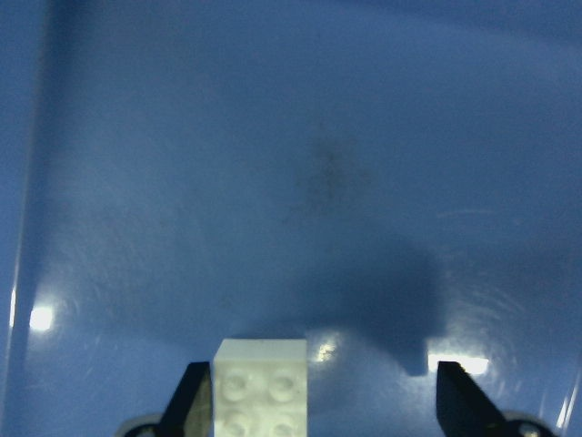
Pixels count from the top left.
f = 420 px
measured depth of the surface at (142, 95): 16.1 centimetres
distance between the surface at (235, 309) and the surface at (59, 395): 8.3 centimetres
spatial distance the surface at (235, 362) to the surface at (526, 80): 14.8 centimetres
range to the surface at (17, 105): 15.1 centimetres
